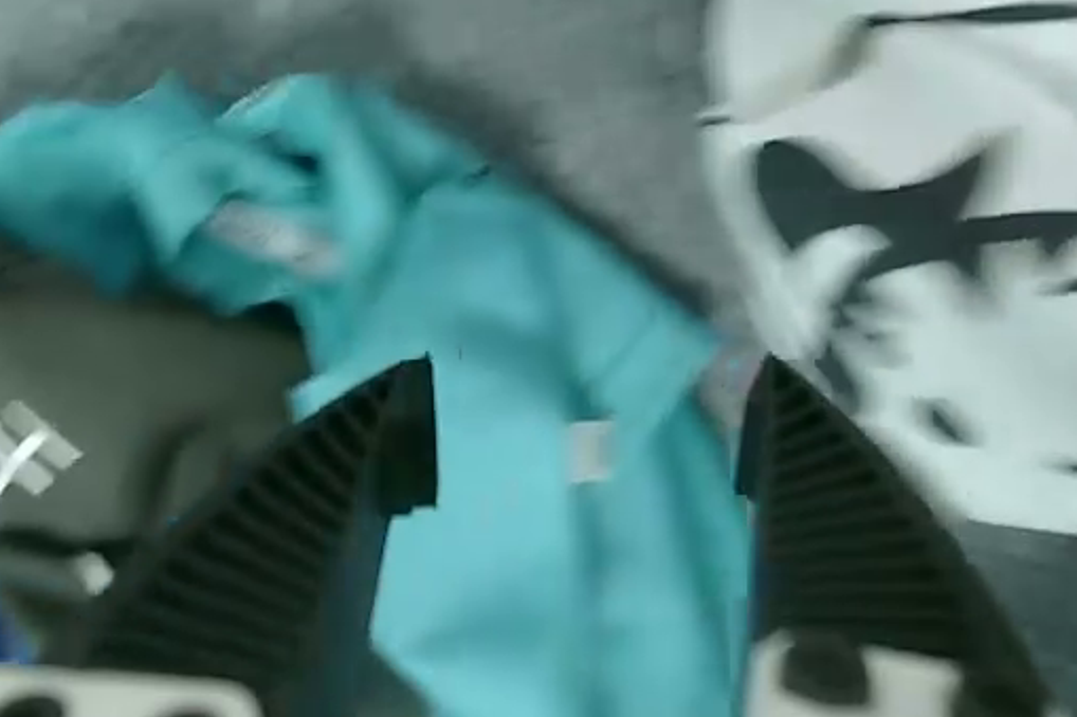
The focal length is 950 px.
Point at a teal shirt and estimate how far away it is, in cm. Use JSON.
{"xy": [561, 599], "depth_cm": 23.0}
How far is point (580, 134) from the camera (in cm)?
25.5
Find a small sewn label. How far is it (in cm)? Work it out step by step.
Pixel: (589, 436)
Opposite edges: (591, 421), (591, 483)
Apparent size = 483 - 421 = 62 px
True size ≈ 1.5 cm
Distance = focal length × true size / apparent size = 950 × 1.5 / 62 = 23.0 cm
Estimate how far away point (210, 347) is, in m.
0.231
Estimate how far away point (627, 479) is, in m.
0.237
